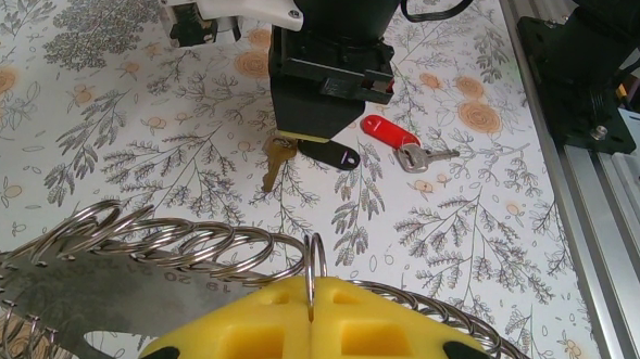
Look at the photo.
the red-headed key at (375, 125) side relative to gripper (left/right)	Right.
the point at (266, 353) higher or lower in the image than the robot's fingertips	Lower.
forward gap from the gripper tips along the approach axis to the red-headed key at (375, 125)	24.4 cm.
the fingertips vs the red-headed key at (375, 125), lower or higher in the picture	Lower.
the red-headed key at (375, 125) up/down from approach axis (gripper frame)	Down 6.4 cm.
